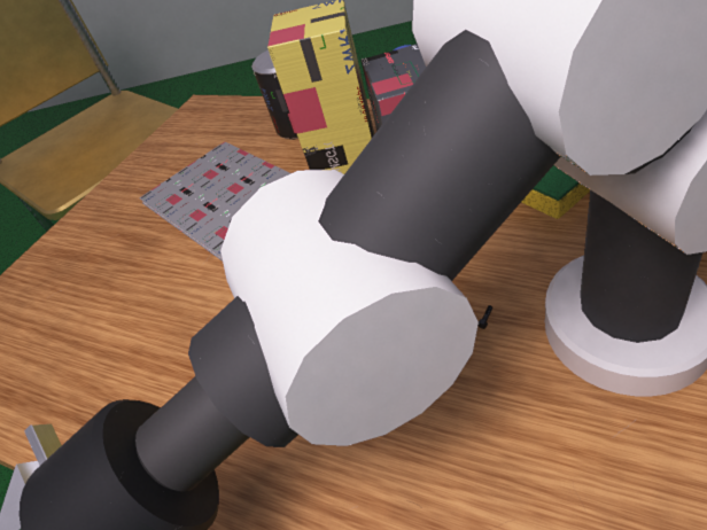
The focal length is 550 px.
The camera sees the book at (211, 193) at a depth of 71 centimeters.
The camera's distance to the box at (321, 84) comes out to 49 centimeters.
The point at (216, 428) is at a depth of 27 centimeters.
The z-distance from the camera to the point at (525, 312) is 49 centimeters.
